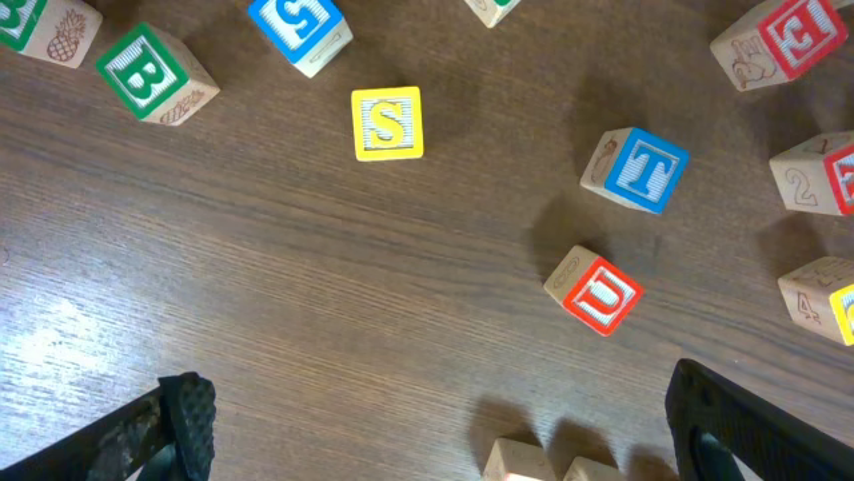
If the block located at x=158, y=79 rolls and bumps the cube located at x=635, y=167, does the cube located at x=635, y=167 get pushed left or right as the camera sees it? Answer: Right.
If the block located at x=158, y=79 is towed to the left on screen, is it being pulled toward the cube located at x=635, y=167? Answer: No.
